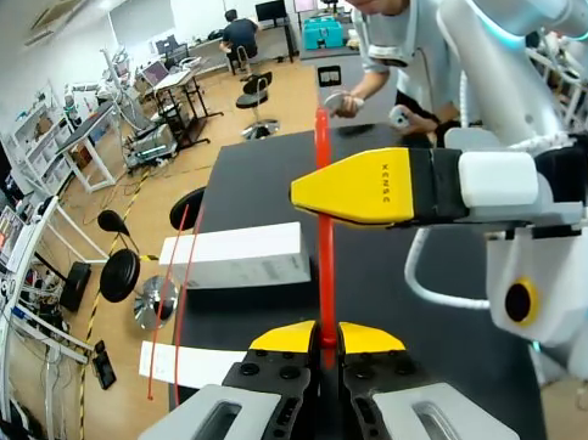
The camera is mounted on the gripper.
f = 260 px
The white box at (231, 257) further away than the spot at (287, 102)?
Answer: No
What's the difference between how far the spot at (167, 45) is and how far the spot at (167, 114) is from the camera?
Answer: Close to 1.54 m.
From this vantage point, how far off is the spot at (135, 298)?
Answer: I'd say 1.42 m.
distance camera the spot at (257, 257)
Answer: About 0.41 m from the camera.
Depth-wise, the spot at (172, 401) or the spot at (261, 62): which comes first?
Answer: The nearer one is the spot at (172, 401).
How far is the white box at (231, 257) away from the spot at (167, 45)?
Answer: Straight line: 5.63 m.
how far between the spot at (261, 62) and the spot at (172, 401)
Answer: My estimate is 4.85 m.
